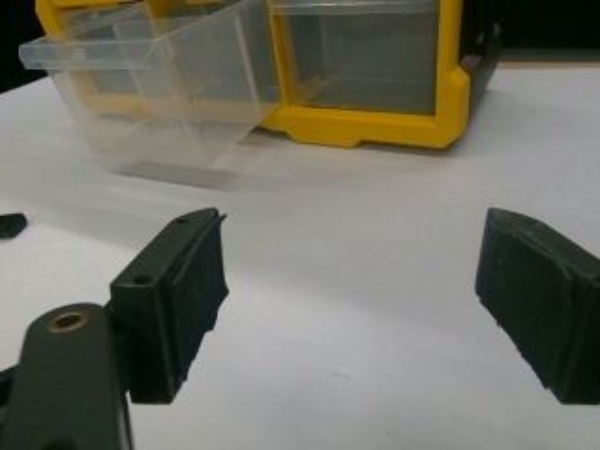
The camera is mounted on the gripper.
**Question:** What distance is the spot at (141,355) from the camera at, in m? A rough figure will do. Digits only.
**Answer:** 0.07

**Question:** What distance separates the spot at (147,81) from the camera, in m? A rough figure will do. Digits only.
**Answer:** 0.24

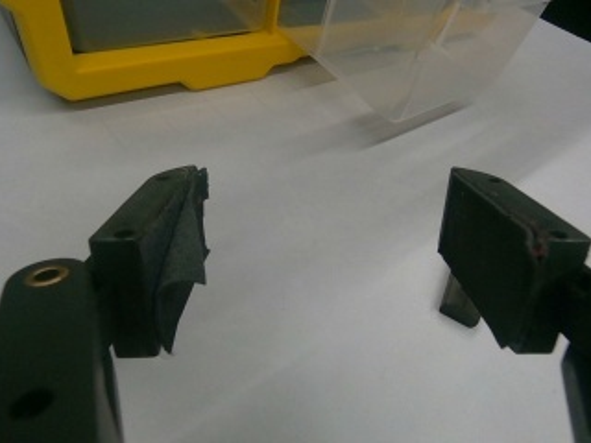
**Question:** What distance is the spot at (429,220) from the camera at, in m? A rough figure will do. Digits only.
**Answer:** 0.21

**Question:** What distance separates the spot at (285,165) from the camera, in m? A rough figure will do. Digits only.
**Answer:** 0.22

